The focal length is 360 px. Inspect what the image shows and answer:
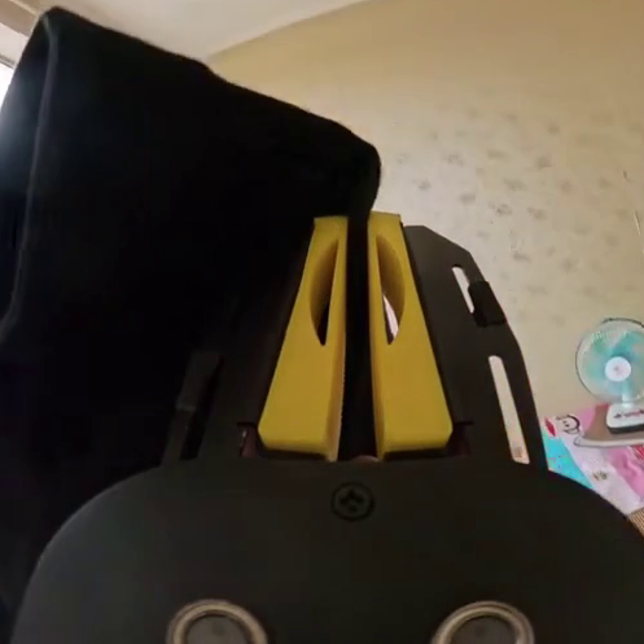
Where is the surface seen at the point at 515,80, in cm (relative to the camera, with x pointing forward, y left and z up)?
(135.0, -96.1, 113.6)

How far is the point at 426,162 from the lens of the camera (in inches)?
66.31

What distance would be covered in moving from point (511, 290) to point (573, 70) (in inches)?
45.57

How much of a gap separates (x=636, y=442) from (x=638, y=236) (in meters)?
0.941

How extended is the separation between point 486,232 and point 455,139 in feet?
1.652

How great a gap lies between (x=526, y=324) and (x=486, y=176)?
2.506 feet

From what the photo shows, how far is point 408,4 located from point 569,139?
1184 mm

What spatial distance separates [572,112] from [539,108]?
16.6cm

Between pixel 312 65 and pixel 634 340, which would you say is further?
pixel 312 65

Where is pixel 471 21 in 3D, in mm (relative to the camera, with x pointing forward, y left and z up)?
(1343, -780, 1523)

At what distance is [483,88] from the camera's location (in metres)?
1.437

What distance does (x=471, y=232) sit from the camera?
65.74 inches

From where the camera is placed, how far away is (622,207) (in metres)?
1.291

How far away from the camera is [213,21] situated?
174.9 centimetres

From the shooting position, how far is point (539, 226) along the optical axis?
1509mm

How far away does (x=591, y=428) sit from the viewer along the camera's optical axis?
1.383 m

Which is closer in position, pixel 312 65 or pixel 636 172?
pixel 636 172

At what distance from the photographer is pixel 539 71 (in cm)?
127.5

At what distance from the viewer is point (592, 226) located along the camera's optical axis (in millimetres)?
1388

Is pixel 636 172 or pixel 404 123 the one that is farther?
pixel 404 123

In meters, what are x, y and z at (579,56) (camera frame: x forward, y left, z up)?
(1.144, -1.266, 1.204)
